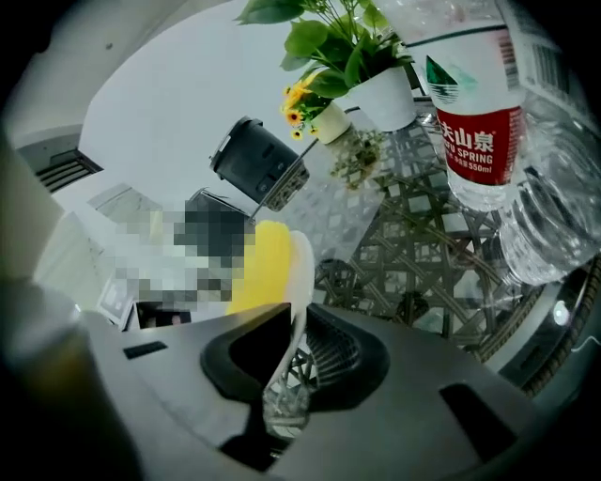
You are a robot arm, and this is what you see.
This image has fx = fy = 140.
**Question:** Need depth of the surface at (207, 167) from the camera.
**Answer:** 135.6 cm.

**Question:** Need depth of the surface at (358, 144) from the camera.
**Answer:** 25.4 cm.

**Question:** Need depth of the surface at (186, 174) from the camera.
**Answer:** 134.3 cm.

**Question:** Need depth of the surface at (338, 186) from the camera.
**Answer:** 24.2 cm.

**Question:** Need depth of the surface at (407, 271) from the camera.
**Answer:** 11.0 cm.

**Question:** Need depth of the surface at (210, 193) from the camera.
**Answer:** 132.8 cm.

